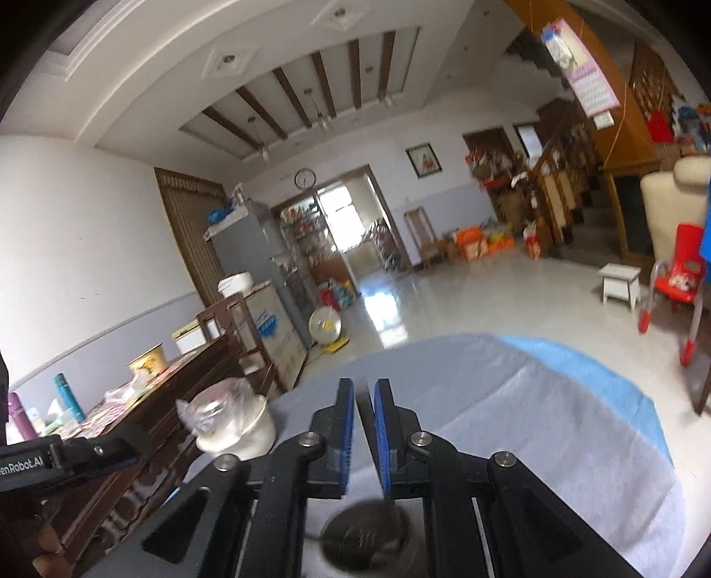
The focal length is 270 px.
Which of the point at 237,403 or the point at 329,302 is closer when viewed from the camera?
the point at 237,403

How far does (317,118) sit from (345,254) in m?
2.514

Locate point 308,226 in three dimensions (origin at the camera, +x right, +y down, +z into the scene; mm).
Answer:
(-882, -1488, 4469)

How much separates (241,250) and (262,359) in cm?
166.0

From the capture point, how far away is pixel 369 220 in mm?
4676

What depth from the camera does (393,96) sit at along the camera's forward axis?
3.104 m

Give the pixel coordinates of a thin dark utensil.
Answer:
(375, 444)

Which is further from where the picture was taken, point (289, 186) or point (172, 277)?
point (289, 186)

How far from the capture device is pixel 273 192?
4219 millimetres

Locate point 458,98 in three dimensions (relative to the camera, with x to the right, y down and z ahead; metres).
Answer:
(1.792, -3.929, 3.597)

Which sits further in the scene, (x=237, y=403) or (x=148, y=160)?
(x=148, y=160)

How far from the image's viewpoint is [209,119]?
2005 mm

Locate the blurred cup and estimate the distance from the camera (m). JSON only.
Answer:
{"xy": [366, 535], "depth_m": 0.176}

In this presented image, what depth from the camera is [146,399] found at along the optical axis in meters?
0.482

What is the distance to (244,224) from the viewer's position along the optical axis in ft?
8.728

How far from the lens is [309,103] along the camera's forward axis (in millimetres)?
2648

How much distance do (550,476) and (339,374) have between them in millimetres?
574

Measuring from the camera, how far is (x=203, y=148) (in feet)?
7.880

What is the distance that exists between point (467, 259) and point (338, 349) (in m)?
2.508
